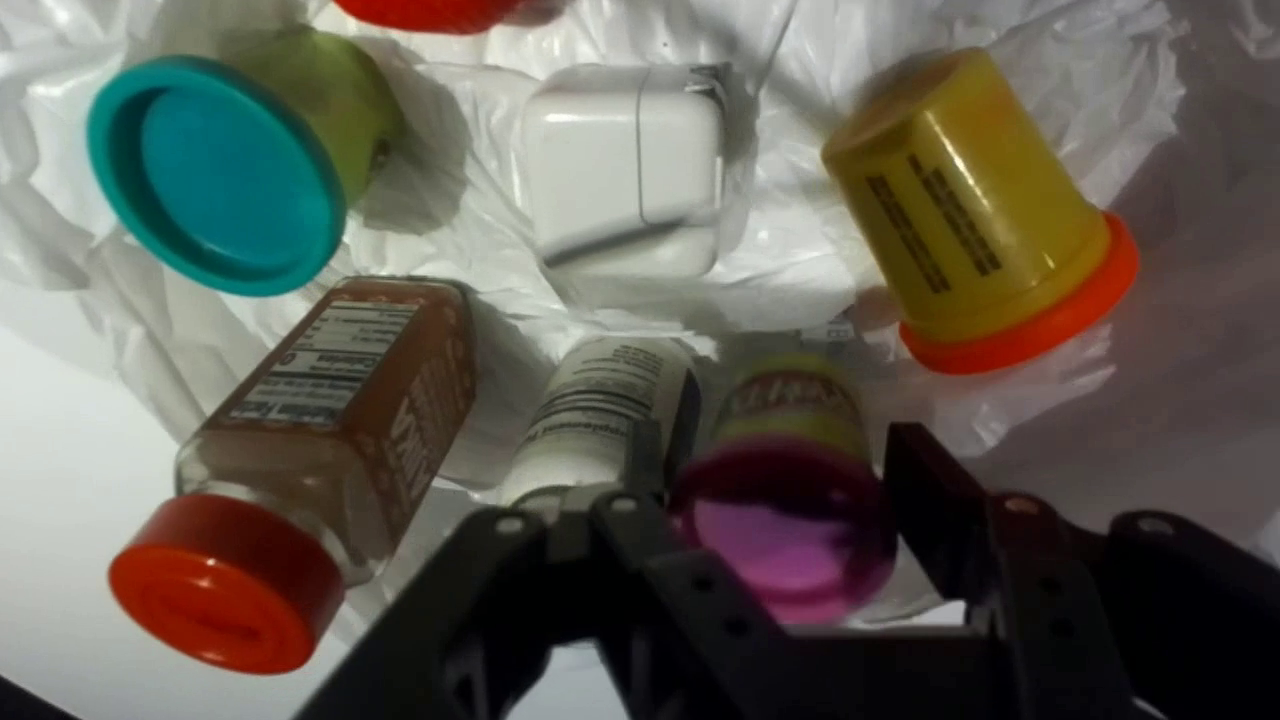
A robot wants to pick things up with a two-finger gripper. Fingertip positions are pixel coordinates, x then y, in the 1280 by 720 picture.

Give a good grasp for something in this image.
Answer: [[827, 264], [1113, 108]]

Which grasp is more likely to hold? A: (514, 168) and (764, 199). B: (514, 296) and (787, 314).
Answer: A

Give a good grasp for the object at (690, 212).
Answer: [[507, 161], [775, 172]]

